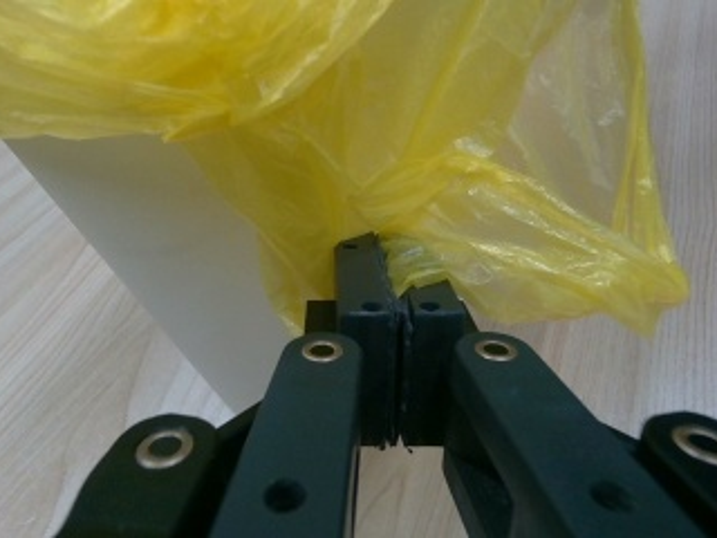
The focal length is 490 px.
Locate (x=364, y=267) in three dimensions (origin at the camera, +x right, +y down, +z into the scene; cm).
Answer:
(0.1, 0.0, 9.7)

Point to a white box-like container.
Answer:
(157, 258)

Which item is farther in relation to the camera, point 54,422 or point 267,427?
point 54,422

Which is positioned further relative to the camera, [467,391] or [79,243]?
[79,243]

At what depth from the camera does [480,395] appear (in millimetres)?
67

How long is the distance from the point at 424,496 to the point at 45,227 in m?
0.29

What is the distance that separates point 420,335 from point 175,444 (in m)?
0.04

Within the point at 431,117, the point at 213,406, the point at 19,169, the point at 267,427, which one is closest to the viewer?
the point at 267,427

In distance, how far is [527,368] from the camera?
72 millimetres

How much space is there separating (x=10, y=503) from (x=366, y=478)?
141 mm

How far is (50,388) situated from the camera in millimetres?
220

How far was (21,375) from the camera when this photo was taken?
228 mm

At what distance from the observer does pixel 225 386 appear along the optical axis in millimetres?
170

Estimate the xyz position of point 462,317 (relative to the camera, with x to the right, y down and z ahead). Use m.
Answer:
(0.018, 0.008, 0.085)

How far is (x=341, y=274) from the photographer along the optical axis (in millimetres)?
96

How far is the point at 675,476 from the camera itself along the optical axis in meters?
0.06

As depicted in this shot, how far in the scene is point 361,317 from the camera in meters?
0.08

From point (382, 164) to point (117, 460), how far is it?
0.259 feet
